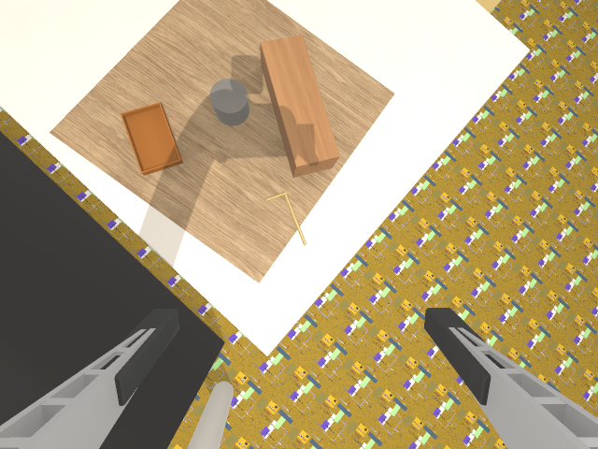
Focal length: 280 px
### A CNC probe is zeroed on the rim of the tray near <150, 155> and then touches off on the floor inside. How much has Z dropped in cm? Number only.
1

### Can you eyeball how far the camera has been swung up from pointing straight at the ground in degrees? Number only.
10

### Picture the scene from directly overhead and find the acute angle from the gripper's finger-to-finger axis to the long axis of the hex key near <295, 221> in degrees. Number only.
68

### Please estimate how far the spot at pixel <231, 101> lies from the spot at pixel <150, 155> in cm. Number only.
14

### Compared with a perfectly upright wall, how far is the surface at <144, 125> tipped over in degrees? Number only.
90

